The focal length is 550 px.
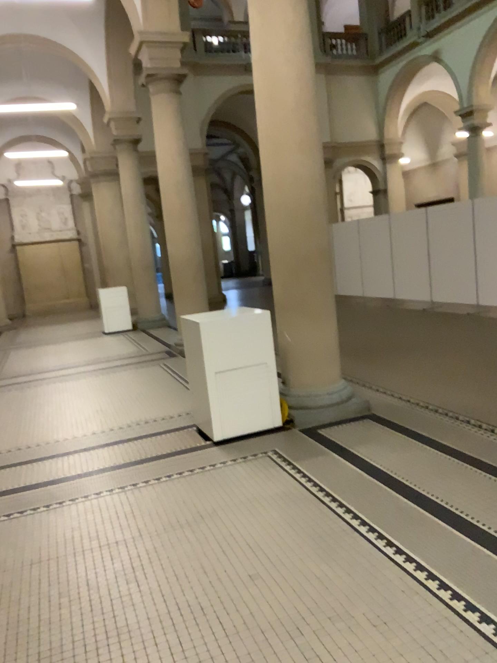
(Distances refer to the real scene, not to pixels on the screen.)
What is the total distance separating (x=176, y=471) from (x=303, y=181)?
2459mm

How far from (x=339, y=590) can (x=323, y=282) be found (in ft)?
9.18

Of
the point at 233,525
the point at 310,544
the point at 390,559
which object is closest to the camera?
the point at 390,559

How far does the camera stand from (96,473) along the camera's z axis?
4.04m

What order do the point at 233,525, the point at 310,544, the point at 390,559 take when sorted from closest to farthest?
the point at 390,559, the point at 310,544, the point at 233,525

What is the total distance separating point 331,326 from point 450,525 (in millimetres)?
2277

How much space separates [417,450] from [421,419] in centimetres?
59

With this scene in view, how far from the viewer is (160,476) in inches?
152

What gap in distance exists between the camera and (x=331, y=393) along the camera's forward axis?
479cm

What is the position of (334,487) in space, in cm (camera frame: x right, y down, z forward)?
(52, 96, 338)

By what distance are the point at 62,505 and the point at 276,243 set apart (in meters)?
2.56

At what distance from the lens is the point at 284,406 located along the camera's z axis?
4727 mm

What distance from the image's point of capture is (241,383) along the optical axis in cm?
444

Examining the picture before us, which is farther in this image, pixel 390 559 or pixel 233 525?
pixel 233 525

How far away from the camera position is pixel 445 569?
2.43 metres

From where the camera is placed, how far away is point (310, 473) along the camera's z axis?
3.61m

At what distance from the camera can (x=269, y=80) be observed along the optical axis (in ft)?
14.5

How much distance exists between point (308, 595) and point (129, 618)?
2.51 feet

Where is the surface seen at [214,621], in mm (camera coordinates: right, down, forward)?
(-141, 1193, 2264)

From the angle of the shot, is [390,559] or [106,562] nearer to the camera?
[390,559]

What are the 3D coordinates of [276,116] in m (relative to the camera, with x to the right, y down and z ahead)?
(0.22, -1.70, 4.43)

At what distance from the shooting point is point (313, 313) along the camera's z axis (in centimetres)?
468
